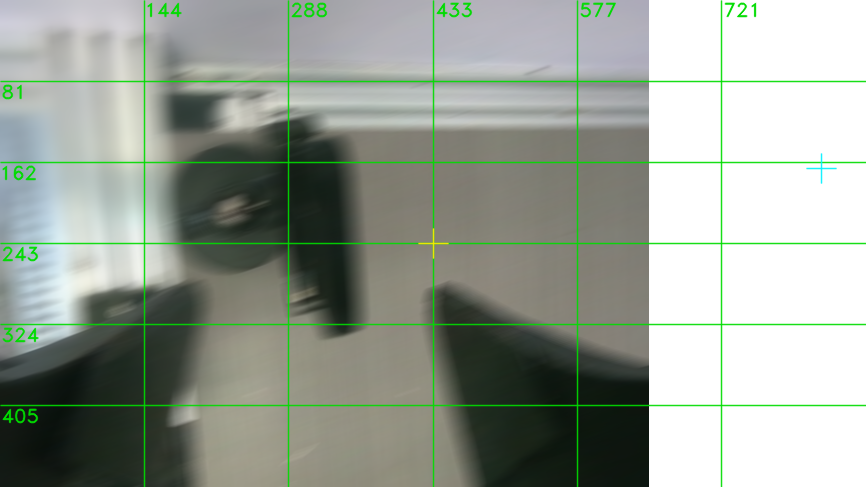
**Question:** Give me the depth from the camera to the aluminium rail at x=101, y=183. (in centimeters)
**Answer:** 33.7

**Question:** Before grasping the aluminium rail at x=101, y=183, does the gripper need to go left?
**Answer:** yes

